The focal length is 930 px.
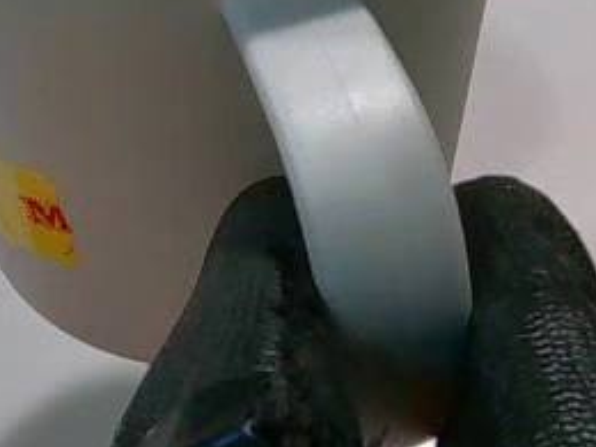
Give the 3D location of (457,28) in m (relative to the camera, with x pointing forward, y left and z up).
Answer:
(0.109, -0.019, 0.023)

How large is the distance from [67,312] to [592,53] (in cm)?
21.6

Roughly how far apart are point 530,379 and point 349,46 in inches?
1.23

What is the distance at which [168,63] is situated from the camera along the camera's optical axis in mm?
90

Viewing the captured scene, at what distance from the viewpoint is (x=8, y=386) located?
21.2 cm

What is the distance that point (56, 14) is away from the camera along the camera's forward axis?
87 mm

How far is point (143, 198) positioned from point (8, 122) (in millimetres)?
18

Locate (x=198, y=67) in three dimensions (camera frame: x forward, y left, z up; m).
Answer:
(0.090, 0.010, 0.015)

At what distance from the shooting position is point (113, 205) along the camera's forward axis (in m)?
0.11

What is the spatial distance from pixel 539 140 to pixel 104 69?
0.20m

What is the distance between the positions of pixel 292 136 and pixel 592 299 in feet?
0.08

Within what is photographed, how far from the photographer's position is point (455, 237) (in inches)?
2.73

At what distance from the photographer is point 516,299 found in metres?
0.07

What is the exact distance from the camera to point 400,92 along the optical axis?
7.3cm

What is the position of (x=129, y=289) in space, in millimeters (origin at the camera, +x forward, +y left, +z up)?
(126, 23, -9)

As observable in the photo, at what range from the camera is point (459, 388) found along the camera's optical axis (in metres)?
0.07

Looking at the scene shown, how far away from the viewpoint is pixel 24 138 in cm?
10.6
